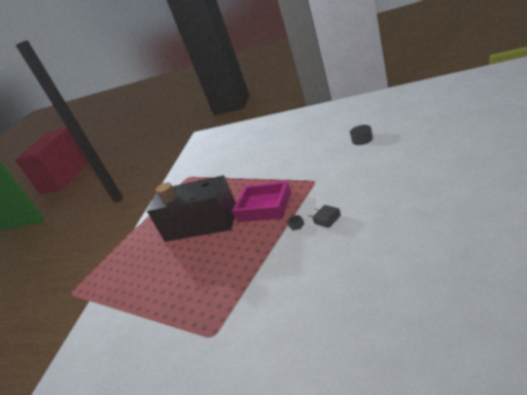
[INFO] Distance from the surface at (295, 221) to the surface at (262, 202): 10cm
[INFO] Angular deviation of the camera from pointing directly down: 58 deg
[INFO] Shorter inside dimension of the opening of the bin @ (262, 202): 7cm
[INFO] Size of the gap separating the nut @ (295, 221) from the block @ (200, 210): 11cm
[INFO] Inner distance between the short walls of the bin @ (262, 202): 8cm
